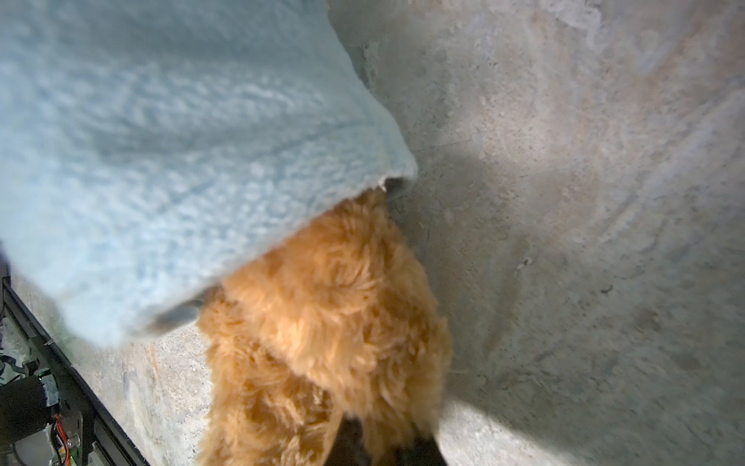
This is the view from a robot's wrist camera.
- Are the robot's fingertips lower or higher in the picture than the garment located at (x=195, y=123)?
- In the picture, the robot's fingertips appear lower than the garment located at (x=195, y=123).
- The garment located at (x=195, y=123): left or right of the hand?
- Left, I think.
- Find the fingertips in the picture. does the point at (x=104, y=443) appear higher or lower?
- The point at (x=104, y=443) is lower in the picture.
